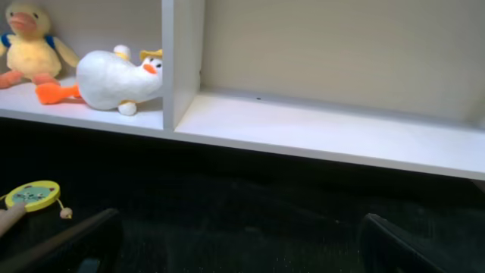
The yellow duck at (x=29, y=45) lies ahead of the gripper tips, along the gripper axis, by 31.1 cm.
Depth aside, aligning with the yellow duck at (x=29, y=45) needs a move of 32.0 cm to the left and 2.4 cm up.
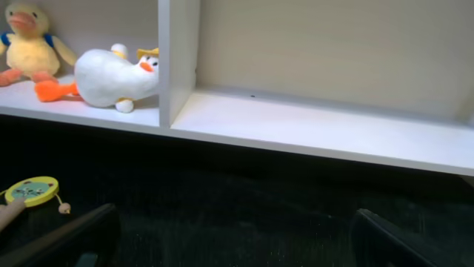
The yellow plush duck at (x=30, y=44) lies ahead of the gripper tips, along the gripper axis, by 31.2 cm.
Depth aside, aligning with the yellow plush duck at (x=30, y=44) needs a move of 31.8 cm to the left and 2.4 cm up.
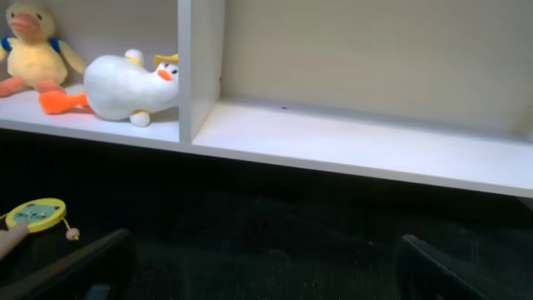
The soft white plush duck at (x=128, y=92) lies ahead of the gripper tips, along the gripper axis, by 22.9 cm.
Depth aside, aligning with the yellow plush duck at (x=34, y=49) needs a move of 31.8 cm to the left and 2.5 cm up.
